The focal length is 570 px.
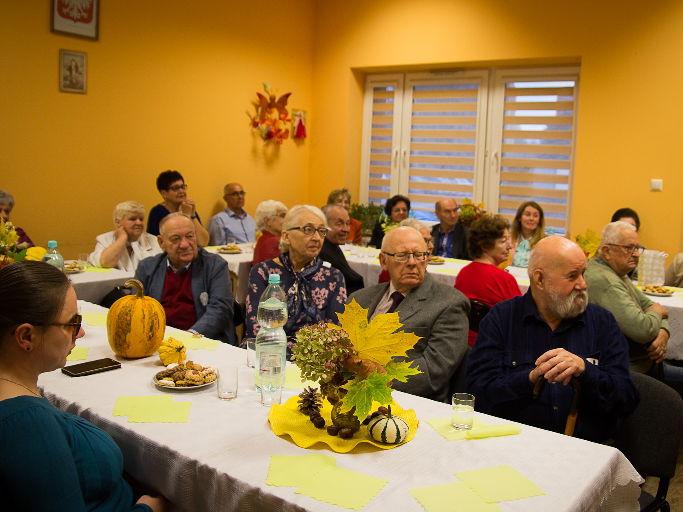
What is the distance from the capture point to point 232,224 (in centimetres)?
649

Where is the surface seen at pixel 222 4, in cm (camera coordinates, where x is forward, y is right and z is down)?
(651, -135, -286)

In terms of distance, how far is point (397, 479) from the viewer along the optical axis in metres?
1.36

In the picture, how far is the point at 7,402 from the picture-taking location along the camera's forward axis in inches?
49.4

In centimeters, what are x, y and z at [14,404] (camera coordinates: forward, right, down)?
(125, -71, 32)

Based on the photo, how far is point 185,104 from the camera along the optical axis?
20.5ft

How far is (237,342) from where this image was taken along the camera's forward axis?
3832 millimetres

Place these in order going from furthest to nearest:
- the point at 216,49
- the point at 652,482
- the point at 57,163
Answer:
the point at 216,49 > the point at 57,163 > the point at 652,482

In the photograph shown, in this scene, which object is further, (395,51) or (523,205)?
(395,51)

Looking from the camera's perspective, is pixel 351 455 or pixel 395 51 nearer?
pixel 351 455

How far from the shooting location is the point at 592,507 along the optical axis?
1369mm

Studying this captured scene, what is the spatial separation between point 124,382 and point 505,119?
19.4ft

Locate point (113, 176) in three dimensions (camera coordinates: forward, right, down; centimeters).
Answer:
(566, -224, -79)

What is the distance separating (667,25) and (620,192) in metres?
1.65

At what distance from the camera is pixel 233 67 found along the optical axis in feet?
22.0

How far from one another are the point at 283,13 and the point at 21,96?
3.50 metres

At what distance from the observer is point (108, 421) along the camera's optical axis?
1.66 metres

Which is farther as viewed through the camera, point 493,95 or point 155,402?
point 493,95

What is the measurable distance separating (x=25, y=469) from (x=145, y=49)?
5.45 metres

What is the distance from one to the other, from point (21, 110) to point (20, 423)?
4561mm

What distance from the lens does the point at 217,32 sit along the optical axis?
650 cm

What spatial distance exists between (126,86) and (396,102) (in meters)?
3.40

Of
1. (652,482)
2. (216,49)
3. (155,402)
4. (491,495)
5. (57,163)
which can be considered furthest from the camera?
(216,49)
